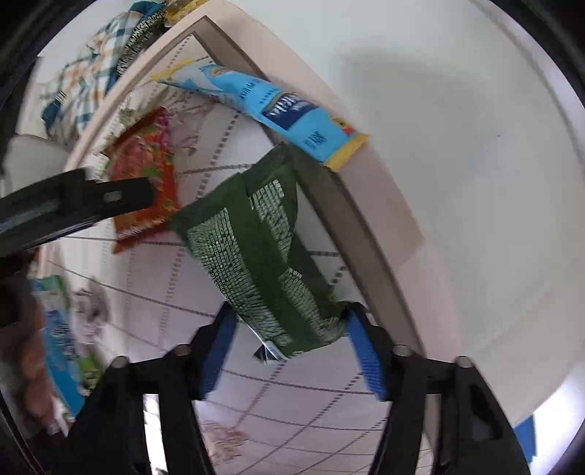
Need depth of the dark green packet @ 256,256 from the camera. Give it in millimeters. 99 millimeters
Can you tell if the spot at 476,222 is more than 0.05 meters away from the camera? yes
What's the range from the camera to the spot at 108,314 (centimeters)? 22 centimeters
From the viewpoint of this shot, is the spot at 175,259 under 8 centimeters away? no
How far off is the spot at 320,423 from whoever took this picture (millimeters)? 167 millimeters
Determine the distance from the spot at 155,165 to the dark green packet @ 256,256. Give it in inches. 5 inches
